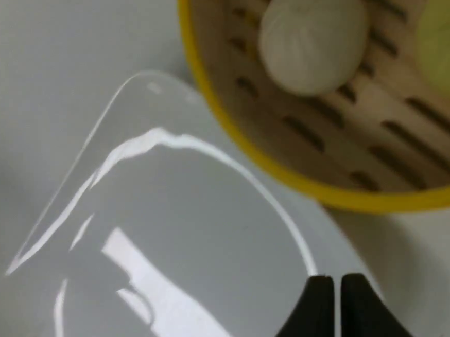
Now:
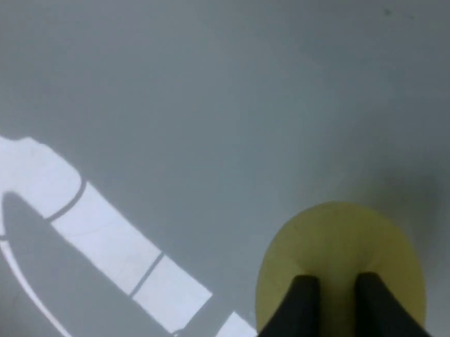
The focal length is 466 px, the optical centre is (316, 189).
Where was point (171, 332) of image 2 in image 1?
out of view
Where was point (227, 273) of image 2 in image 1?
out of view
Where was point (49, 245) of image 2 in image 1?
out of view
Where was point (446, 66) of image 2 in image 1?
[277, 261]
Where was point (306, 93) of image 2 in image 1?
[213, 280]
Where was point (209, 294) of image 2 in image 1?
out of view
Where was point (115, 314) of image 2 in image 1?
out of view
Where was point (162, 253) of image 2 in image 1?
out of view
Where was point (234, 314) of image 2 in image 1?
out of view
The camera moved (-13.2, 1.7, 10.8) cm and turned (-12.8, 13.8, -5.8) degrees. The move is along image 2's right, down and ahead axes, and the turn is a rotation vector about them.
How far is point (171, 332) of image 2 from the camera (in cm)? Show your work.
Same point in image 1: out of view, so can't triangulate
Estimated depth ≈ 18.9 cm
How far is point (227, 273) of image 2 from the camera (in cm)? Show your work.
Same point in image 1: out of view, so can't triangulate
Estimated depth ≈ 18.1 cm
